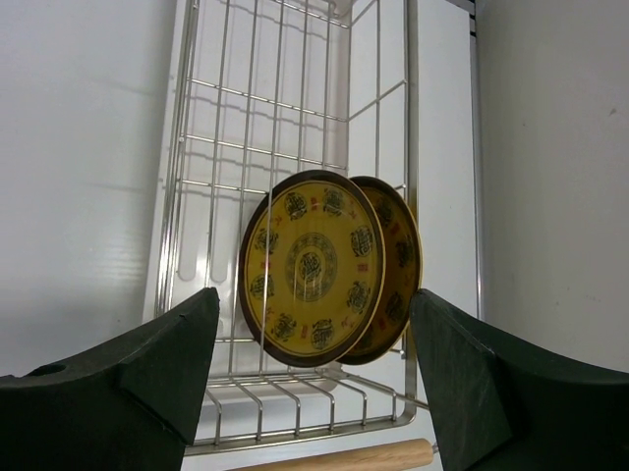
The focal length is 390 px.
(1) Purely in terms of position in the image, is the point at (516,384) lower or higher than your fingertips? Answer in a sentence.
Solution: In the image, the point at (516,384) appears lower than the fingertips.
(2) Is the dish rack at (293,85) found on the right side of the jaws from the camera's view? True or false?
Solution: false
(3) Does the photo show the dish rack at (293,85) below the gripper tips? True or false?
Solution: False.
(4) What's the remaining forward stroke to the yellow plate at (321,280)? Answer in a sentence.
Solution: Depth-wise, along the approach, the yellow plate at (321,280) lies in front of the fingers by 0.094 meters.
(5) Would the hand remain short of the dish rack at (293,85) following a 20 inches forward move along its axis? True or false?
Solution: false
